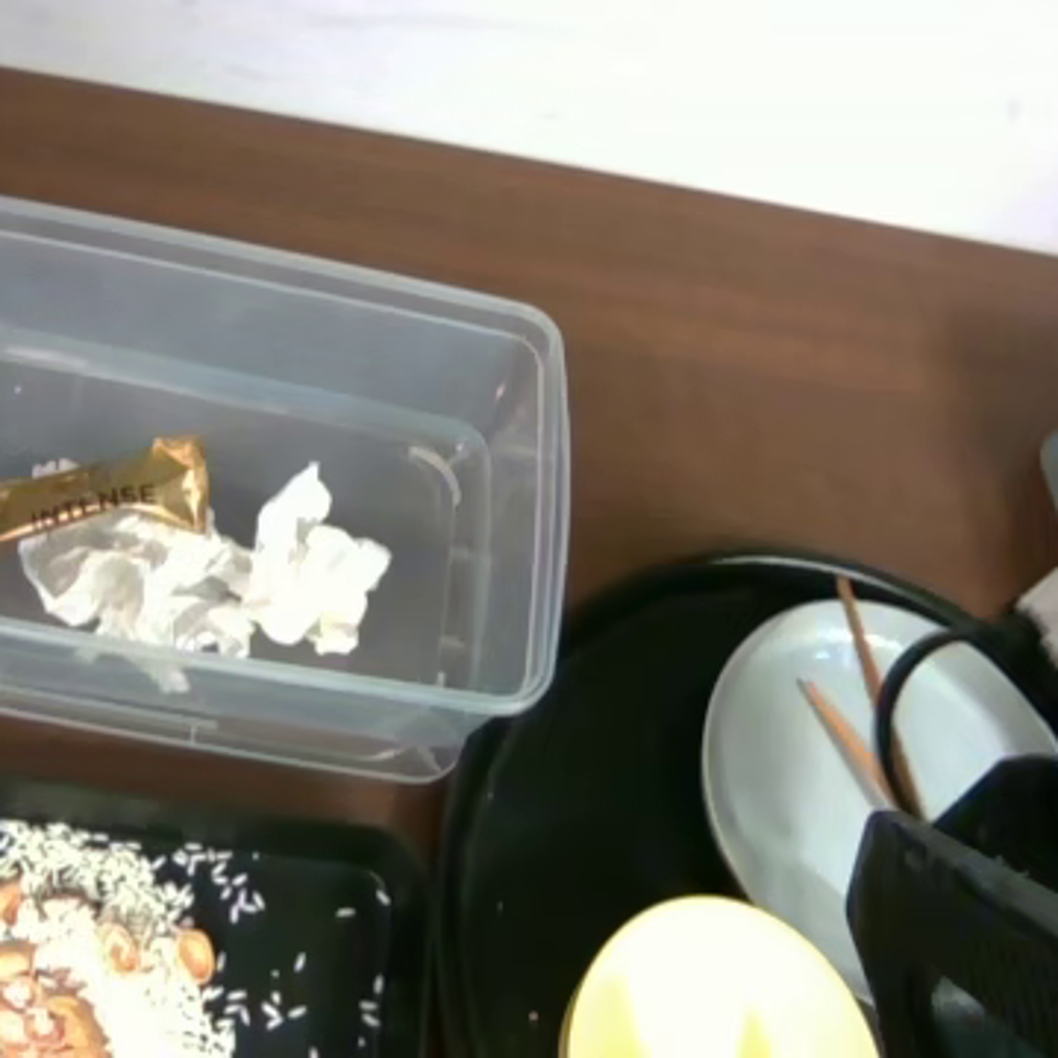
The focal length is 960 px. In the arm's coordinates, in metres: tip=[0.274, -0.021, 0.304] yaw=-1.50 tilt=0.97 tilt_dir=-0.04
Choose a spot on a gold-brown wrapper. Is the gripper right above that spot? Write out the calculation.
Gold-brown wrapper: pixel (154, 483)
Spot straight below the gripper: (257, 1008)
Error right in the picture ≈ -0.060 m
Error up in the picture ≈ 0.198 m
Picture right, in the arm's axes = (cos(yaw), sin(yaw)) = (cos(-1.50), sin(-1.50)) = (0.071, -0.997)
Picture up, in the arm's axes = (-sin(yaw), cos(yaw)) = (0.997, 0.071)
Move = error right × picture right + error up × picture up = -0.060 × (0.071, -0.997) + 0.198 × (0.997, 0.071) = (0.193, 0.074) m
Goal = tip + move = (0.274, -0.021) + (0.193, 0.074) = (0.467, 0.053) m
Distance to move = √(0.193² + 0.074²) = 0.207 m
Lined up (within 0.02 m)? 0.207 ≥ 0.02, so no
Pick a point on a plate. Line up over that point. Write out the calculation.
Plate: pixel (789, 803)
Spot straight below the gripper: (257, 1008)
Error right in the picture ≈ 0.237 m
Error up in the picture ≈ 0.087 m
Picture right, in the arm's axes = (cos(yaw), sin(yaw)) = (cos(-1.50), sin(-1.50)) = (0.071, -0.997)
Picture up, in the arm's axes = (-sin(yaw), cos(yaw)) = (0.997, 0.071)
Move = error right × picture right + error up × picture up = 0.237 × (0.071, -0.997) + 0.087 × (0.997, 0.071) = (0.104, -0.230) m
Goal = tip + move = (0.274, -0.021) + (0.104, -0.230) = (0.378, -0.251) m
Distance to move = √(0.104² + (-0.230)²) = 0.252 m
Already lined up (within 0.02 m)? 0.252 ≥ 0.02, so no
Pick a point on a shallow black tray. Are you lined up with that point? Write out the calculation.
Shallow black tray: pixel (318, 865)
Spot straight below the gripper: (257, 1008)
Error right in the picture ≈ 0.021 m
Error up in the picture ≈ 0.054 m
Picture right, in the arm's axes = (cos(yaw), sin(yaw)) = (cos(-1.50), sin(-1.50)) = (0.071, -0.997)
Picture up, in the arm's axes = (-sin(yaw), cos(yaw)) = (0.997, 0.071)
Move = error right × picture right + error up × picture up = 0.021 × (0.071, -0.997) + 0.054 × (0.997, 0.071) = (0.055, -0.017) m
Goal = tip + move = (0.274, -0.021) + (0.055, -0.017) = (0.329, -0.038) m
Distance to move = √(0.055² + (-0.017)²) = 0.058 m
Lined up (within 0.02 m)? 0.058 ≥ 0.02, so no
